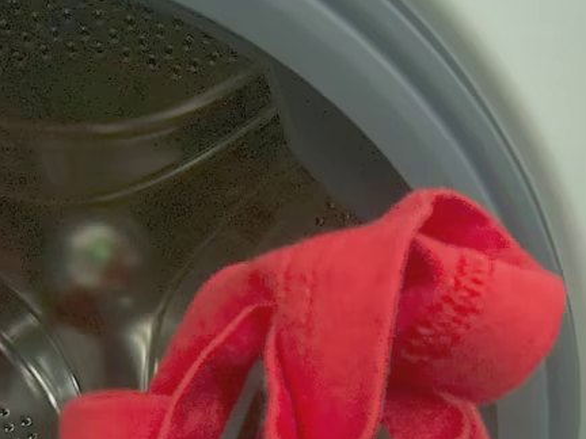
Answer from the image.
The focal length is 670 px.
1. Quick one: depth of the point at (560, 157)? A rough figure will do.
Approximately 7 inches.
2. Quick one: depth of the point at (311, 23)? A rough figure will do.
Approximately 6 inches.
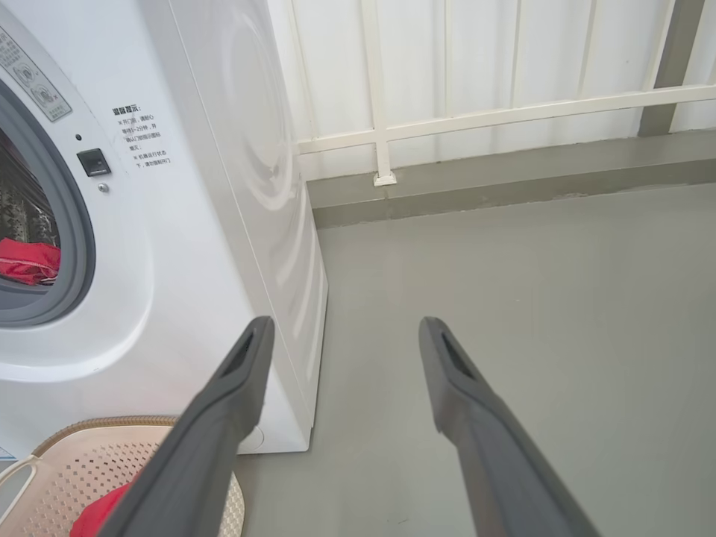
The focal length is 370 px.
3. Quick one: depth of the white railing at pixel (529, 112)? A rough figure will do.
Approximately 45 inches.
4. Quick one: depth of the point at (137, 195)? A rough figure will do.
Approximately 12 inches.
